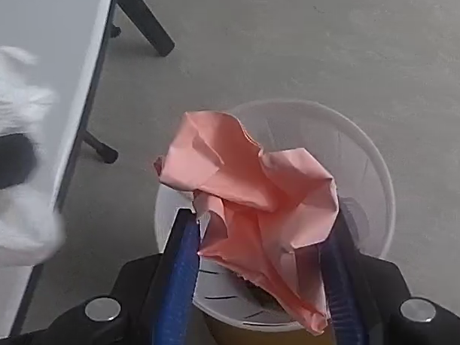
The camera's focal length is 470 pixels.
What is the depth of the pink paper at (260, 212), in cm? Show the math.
Physical size ≈ 3.7 cm
Edge pixels: (224, 265), (305, 149)
Apparent size = √((305 - 224)² + (265 - 149)²) = 141 px
Depth = focal length × physical size / apparent size = 470 × 3.7 / 141 = 12.3 cm
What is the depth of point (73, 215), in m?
1.10
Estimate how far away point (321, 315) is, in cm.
11.5
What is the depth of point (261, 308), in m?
0.53
